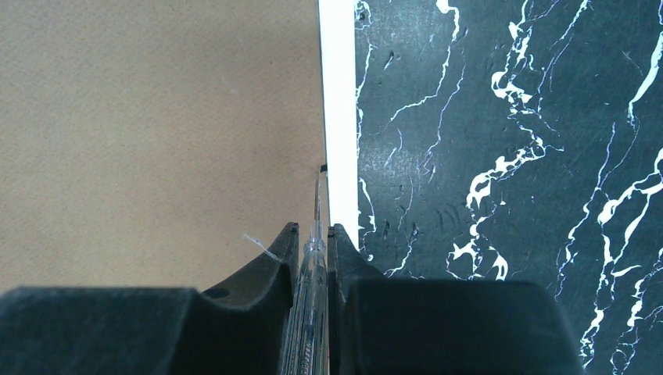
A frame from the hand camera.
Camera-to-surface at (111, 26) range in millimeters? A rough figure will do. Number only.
173
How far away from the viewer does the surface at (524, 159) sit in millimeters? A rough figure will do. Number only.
235
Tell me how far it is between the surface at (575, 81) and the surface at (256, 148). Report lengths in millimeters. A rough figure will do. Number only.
207
